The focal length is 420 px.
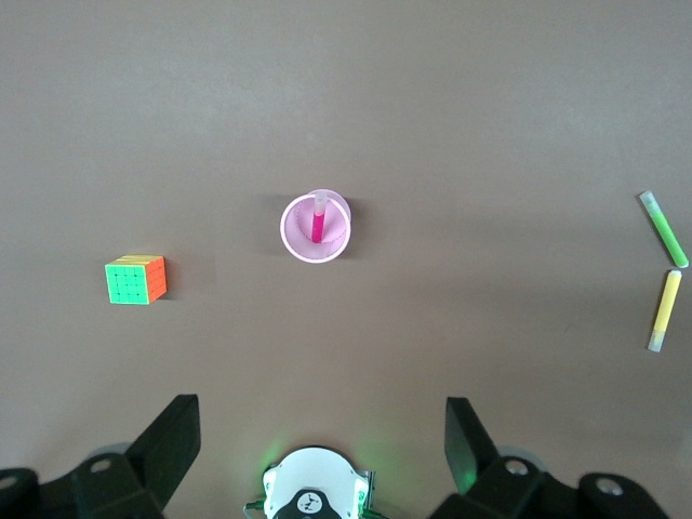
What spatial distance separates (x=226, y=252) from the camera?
655mm

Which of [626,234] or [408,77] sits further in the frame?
[626,234]

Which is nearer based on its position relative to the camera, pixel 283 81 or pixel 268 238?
pixel 283 81

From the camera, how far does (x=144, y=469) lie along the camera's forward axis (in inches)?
4.48

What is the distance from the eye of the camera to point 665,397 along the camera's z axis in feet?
2.242

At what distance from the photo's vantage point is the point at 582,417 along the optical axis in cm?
70.0

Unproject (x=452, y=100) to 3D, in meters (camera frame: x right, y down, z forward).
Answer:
(0.144, -0.229, 0.582)

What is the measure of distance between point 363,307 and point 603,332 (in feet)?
1.256

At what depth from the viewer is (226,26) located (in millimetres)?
571

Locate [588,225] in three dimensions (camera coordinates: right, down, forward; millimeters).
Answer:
(355, -58, 618)

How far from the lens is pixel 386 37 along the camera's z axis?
0.565 m

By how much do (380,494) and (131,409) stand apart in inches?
18.62

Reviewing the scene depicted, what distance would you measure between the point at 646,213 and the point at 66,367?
0.968 meters

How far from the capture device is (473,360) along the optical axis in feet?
2.240

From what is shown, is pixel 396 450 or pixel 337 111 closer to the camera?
pixel 337 111

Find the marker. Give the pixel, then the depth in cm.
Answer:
(316,222), 57.7 cm

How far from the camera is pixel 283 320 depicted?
680 millimetres

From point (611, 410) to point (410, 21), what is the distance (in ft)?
2.252
